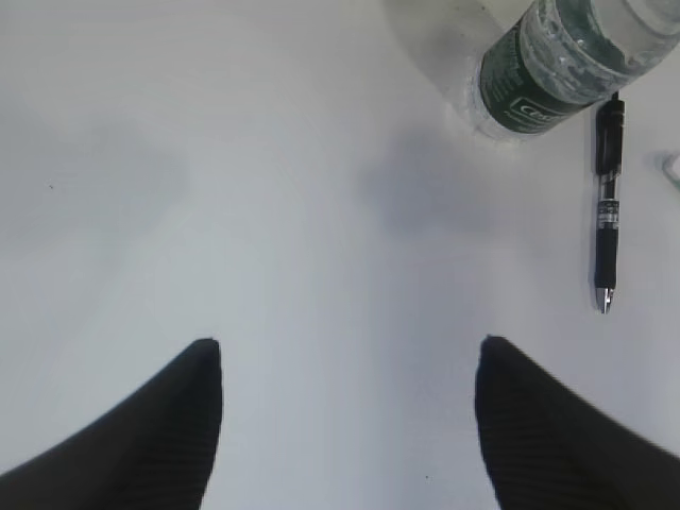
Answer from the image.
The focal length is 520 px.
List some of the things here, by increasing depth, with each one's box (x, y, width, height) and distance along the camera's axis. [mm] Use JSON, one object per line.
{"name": "clear plastic water bottle", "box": [471, 0, 209, 139], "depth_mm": 239}
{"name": "black pen", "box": [594, 92, 31, 221], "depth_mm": 343}
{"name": "small white object", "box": [662, 152, 18, 31], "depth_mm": 348}

